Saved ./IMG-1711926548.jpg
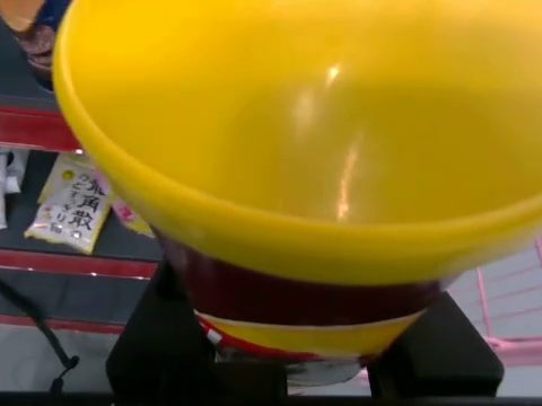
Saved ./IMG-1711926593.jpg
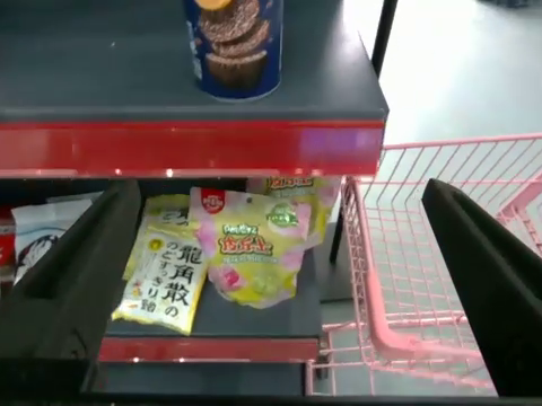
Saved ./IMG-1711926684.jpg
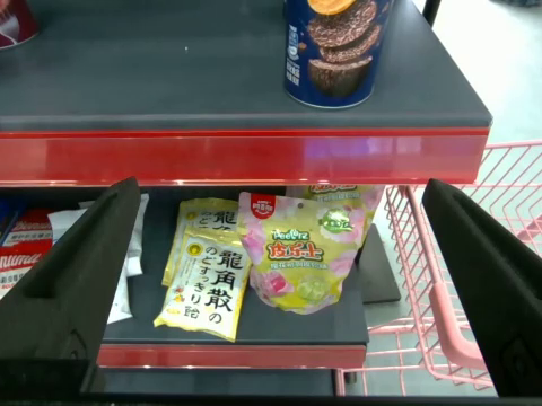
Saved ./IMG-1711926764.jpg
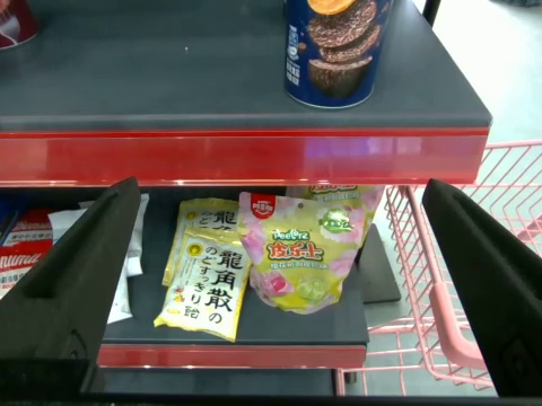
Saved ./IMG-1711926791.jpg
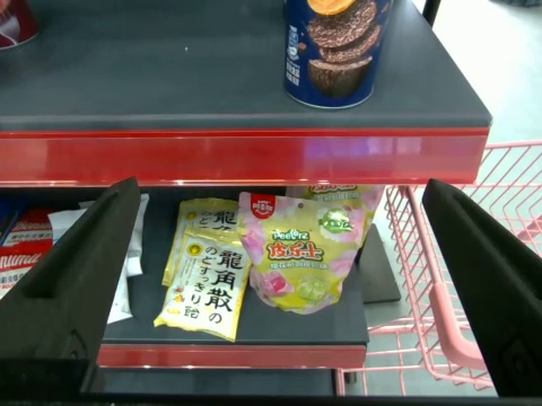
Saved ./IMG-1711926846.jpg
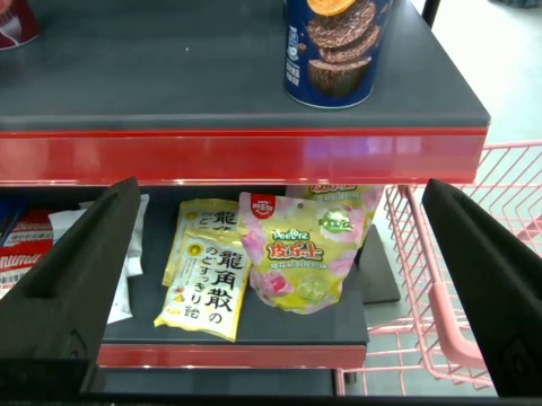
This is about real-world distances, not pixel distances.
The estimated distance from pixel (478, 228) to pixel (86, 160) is 24.8 centimetres.
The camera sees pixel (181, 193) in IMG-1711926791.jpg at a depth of 73.2 centimetres.
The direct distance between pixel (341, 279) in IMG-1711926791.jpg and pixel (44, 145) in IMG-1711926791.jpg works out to 42.3 centimetres.
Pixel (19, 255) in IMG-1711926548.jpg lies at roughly 67.8 centimetres from the camera.
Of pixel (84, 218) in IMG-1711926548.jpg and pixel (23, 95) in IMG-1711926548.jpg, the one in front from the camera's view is pixel (23, 95) in IMG-1711926548.jpg.
